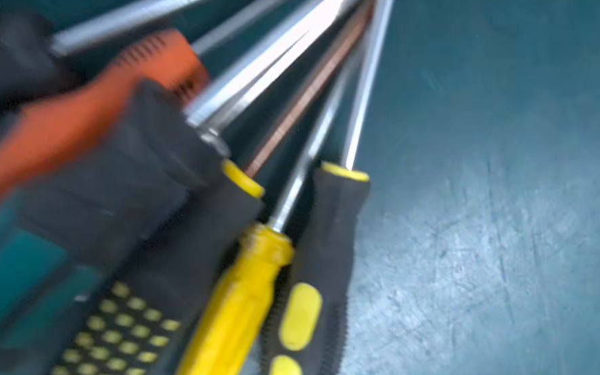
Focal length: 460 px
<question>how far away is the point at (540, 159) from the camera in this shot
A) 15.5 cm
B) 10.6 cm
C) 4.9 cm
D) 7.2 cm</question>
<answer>A</answer>
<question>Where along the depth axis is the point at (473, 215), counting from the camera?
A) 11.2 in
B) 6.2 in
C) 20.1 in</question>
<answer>B</answer>
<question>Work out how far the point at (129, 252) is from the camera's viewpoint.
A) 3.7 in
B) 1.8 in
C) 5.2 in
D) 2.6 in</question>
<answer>C</answer>
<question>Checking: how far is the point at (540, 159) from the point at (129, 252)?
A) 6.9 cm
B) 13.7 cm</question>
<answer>B</answer>
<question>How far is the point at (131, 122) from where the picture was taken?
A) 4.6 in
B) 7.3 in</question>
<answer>A</answer>
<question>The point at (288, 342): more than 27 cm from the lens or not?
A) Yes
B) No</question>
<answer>B</answer>
